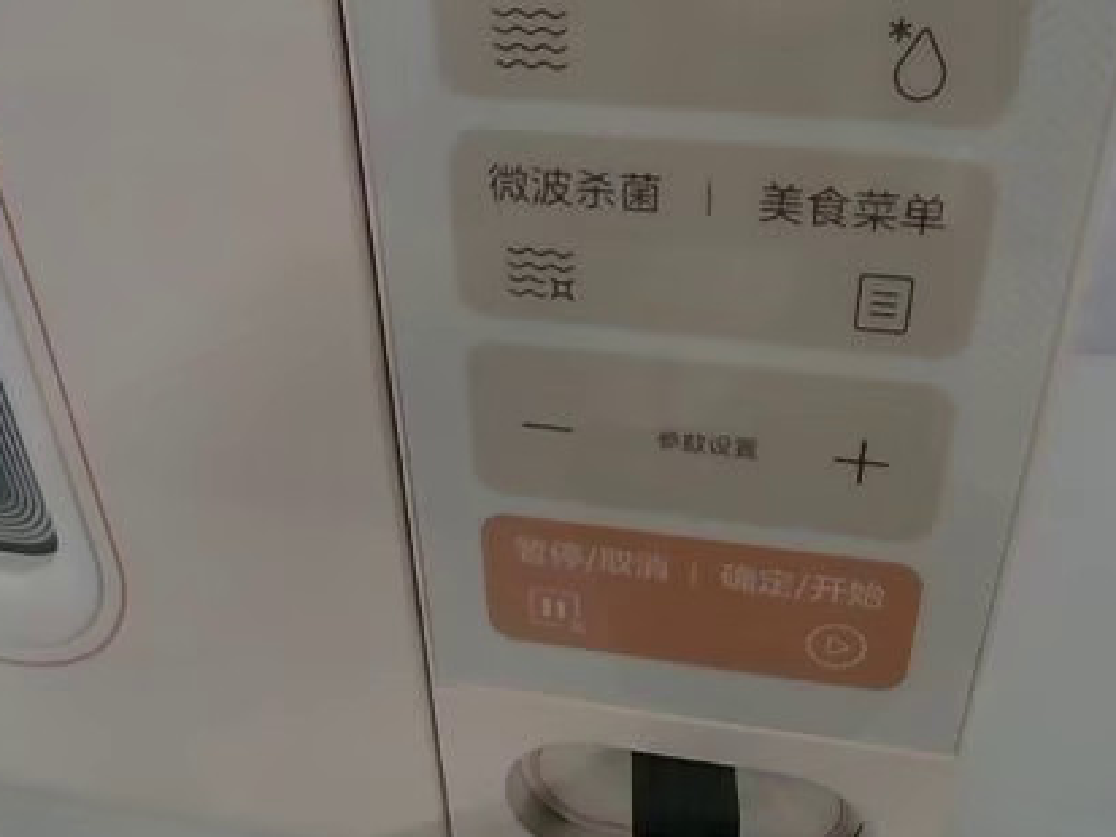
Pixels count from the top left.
How far from the camera would you say the orange key is? I need it in meters.
Answer:
Depth: 0.143 m.
How far from the camera would you say the control panel is? I need it in meters.
Answer:
Depth: 0.117 m.
How far from the camera would you say the button is? I need it in meters.
Answer:
Depth: 0.171 m.
